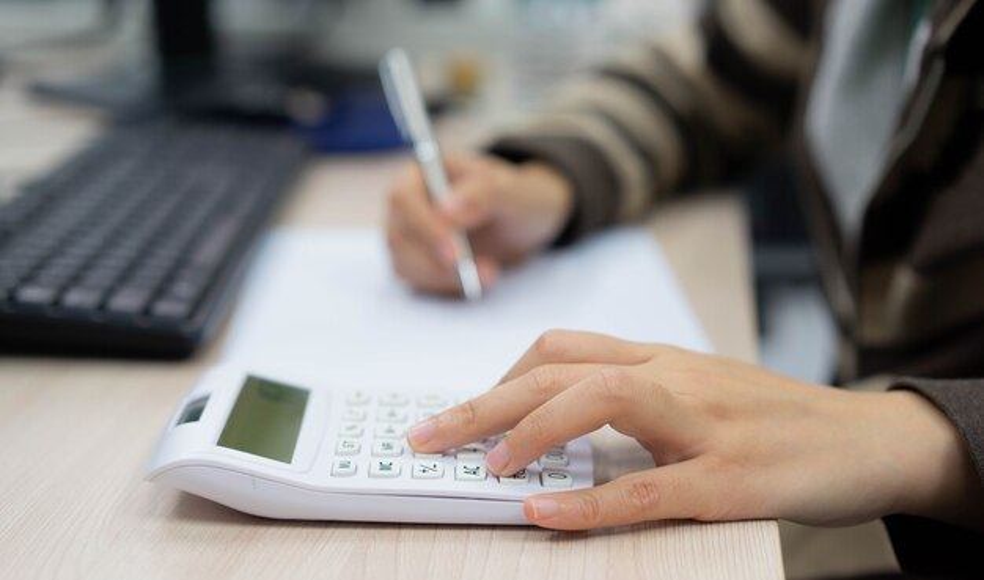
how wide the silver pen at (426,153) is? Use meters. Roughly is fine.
About 0.01 m.
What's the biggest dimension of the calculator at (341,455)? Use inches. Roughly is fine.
around 6 in
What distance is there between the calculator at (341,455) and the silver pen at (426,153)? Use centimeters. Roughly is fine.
About 22 cm, straight-line.
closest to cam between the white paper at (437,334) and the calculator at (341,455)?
It's the calculator.
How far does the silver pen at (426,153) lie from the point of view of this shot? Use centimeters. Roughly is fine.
About 71 cm.
